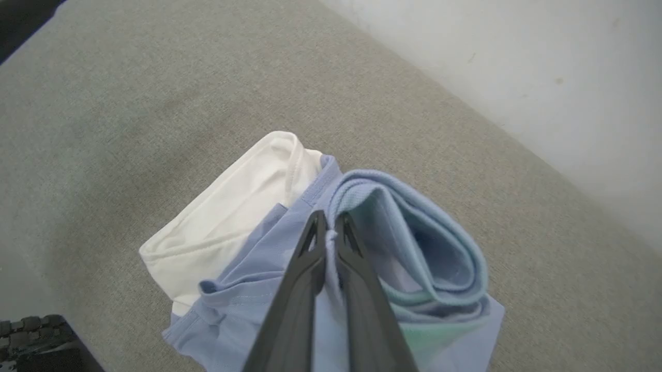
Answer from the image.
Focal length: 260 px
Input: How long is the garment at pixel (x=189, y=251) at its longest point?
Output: The estimate for the length of the garment at pixel (x=189, y=251) is 16.9 cm.
